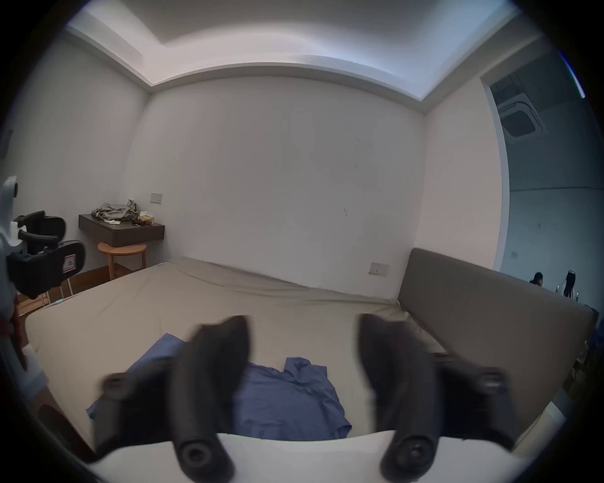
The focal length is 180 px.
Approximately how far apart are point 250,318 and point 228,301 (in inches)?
7.79

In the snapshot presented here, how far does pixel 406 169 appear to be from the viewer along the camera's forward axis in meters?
1.328

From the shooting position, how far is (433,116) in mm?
1116

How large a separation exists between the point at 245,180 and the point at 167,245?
101.3 centimetres

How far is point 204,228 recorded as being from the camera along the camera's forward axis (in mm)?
1408

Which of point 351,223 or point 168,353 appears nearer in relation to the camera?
point 168,353

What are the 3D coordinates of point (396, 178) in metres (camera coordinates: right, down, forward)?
(0.815, -0.550, 1.340)

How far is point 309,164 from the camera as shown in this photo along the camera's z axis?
1.336 metres

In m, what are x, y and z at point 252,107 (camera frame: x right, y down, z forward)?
(-0.439, -1.199, 1.267)

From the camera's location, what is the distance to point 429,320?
0.912 metres

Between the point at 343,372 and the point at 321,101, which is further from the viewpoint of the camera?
the point at 321,101

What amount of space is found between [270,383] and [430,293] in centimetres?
112.3

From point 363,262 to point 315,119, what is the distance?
128.4cm

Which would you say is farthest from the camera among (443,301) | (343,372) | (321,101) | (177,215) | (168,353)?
(177,215)

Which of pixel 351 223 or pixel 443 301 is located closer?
pixel 443 301

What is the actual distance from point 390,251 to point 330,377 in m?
1.176

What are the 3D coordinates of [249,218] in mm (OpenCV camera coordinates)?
(-418, -193, 1392)

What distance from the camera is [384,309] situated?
1.229 m

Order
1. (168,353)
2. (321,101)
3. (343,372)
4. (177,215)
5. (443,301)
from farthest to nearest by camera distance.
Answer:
(177,215), (321,101), (443,301), (343,372), (168,353)

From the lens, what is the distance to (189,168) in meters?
1.342

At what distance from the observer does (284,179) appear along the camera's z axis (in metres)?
1.352

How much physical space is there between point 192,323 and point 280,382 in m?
0.464

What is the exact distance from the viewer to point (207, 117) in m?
1.275
